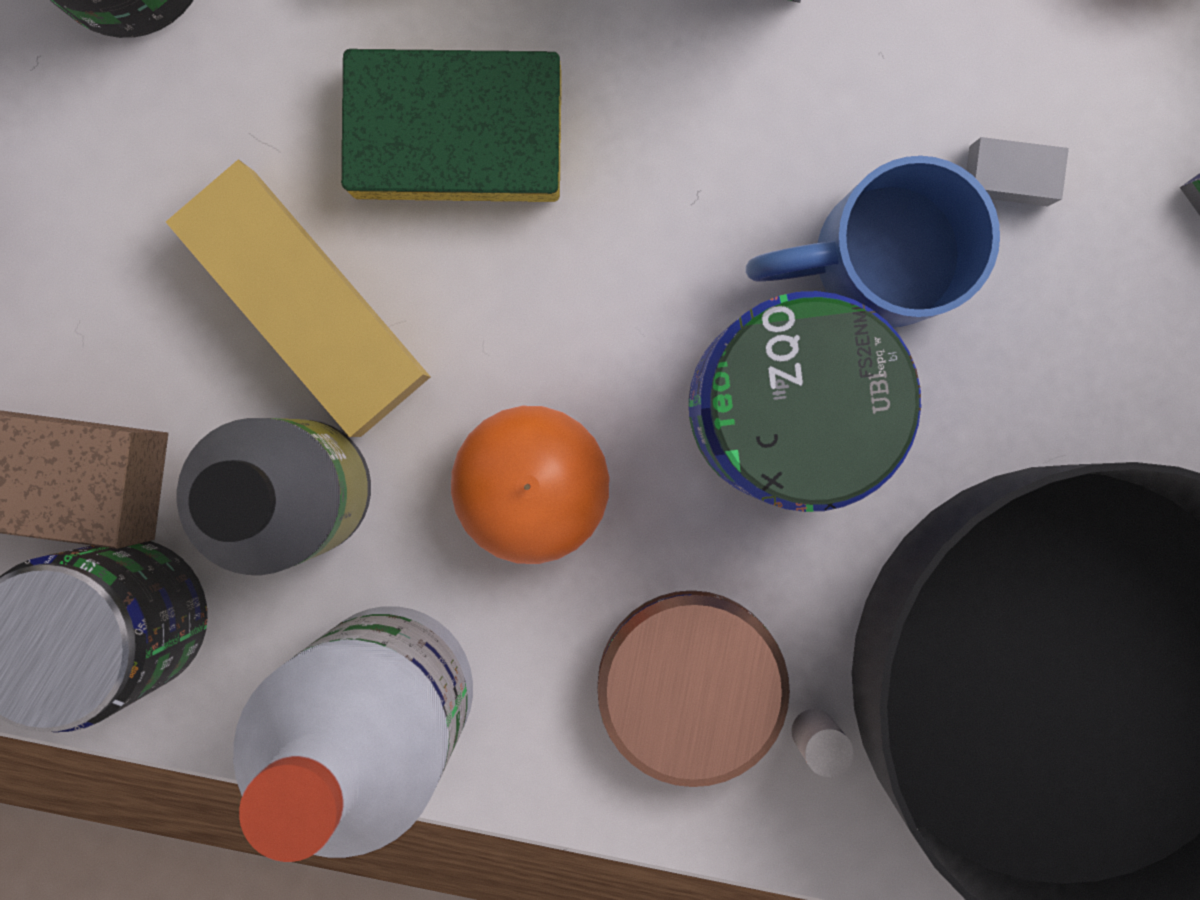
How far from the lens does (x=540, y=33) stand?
0.919 meters

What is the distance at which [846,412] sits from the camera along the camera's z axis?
78.2 cm

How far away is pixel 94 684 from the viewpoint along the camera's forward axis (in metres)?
0.773

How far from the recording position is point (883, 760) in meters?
0.816

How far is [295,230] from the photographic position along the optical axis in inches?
34.57

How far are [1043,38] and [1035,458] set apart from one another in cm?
19.2

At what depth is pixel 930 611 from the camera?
91.7cm

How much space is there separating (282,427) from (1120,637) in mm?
395

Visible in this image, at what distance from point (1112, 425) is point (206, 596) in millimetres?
422

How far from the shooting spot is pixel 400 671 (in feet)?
2.417

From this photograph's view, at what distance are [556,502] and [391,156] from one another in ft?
0.554

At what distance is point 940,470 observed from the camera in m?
0.921

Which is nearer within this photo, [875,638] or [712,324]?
[875,638]

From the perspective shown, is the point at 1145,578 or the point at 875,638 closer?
the point at 875,638

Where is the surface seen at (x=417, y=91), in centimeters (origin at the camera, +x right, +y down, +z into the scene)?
(-8.0, -15.7, 88.1)

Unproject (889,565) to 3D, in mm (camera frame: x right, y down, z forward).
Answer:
(130, 52, 903)
